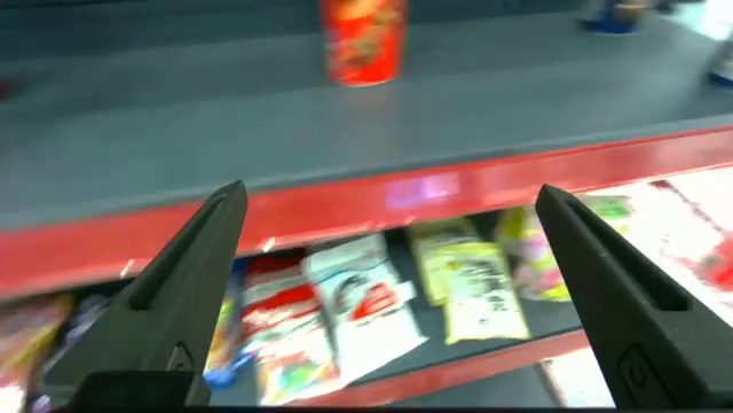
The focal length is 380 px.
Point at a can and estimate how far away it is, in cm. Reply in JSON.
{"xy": [364, 22], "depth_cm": 33.5}
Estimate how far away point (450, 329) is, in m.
0.62
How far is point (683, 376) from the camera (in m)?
0.07
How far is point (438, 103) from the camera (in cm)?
35.0
